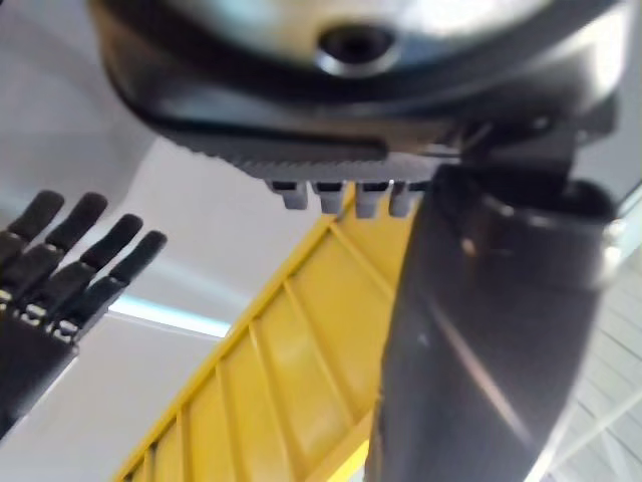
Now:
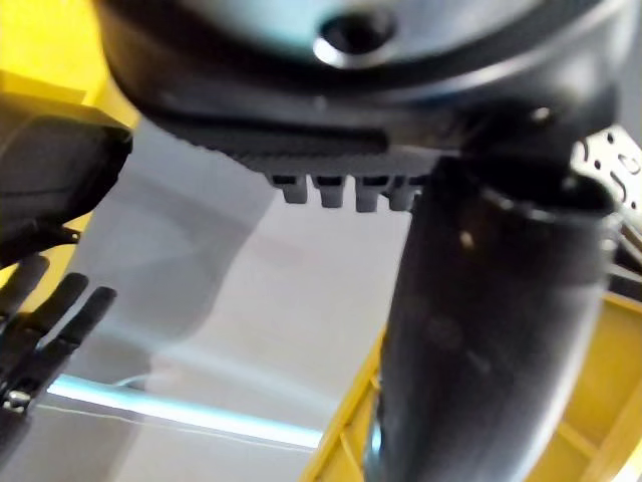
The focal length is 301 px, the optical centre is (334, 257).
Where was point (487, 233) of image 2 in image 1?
on the gripper
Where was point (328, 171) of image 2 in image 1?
on the gripper
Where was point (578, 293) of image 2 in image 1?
on the gripper
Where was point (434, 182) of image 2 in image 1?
on the gripper
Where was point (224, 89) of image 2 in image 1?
on the gripper
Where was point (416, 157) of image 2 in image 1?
on the gripper
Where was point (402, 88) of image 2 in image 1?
on the gripper
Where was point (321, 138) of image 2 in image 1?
on the gripper
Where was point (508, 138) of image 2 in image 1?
on the gripper
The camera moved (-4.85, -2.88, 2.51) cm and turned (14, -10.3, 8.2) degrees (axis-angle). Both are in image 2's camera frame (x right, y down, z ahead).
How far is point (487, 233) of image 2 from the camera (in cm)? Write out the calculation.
Same point in image 1: it moves with the camera, so can't triangulate
Estimated depth ~ 4.8 cm
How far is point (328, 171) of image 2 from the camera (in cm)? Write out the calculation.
Same point in image 1: it moves with the camera, so can't triangulate
Estimated depth ~ 6.7 cm
